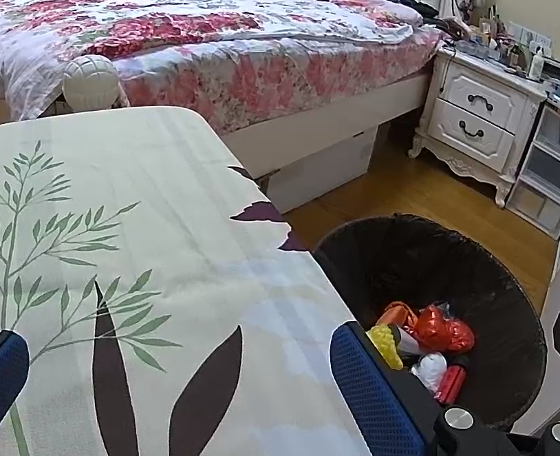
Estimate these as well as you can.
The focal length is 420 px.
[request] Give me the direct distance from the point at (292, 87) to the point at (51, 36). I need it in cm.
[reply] 60.9 cm or so.
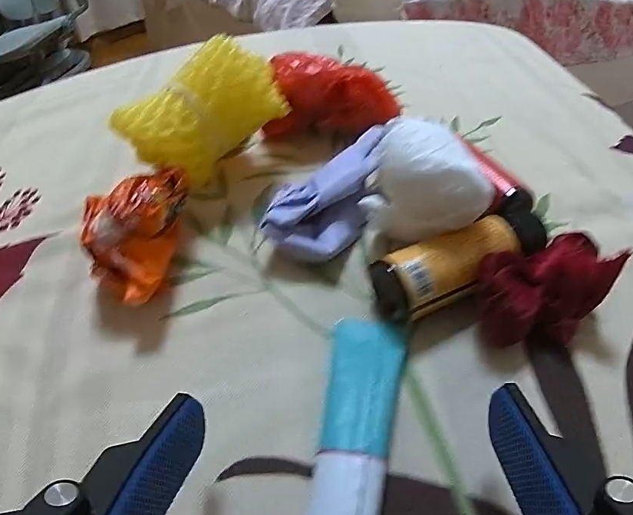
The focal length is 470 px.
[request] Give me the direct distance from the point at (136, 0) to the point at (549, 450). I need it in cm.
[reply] 308.4 cm or so.
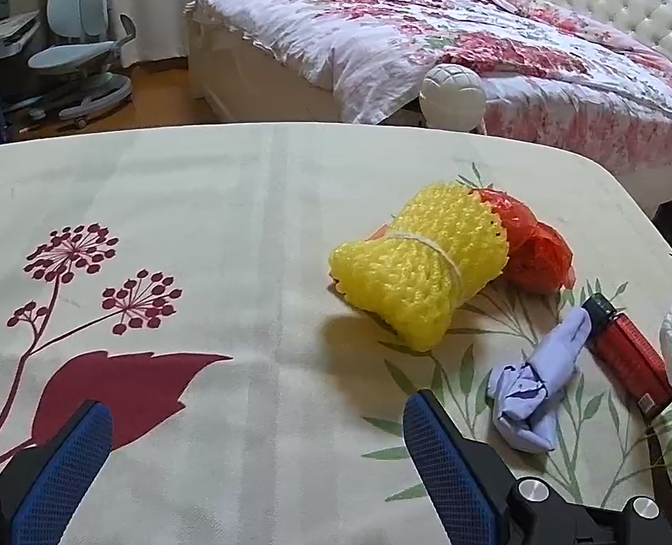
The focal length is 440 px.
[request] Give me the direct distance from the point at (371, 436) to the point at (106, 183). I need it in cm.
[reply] 24.9 cm or so.
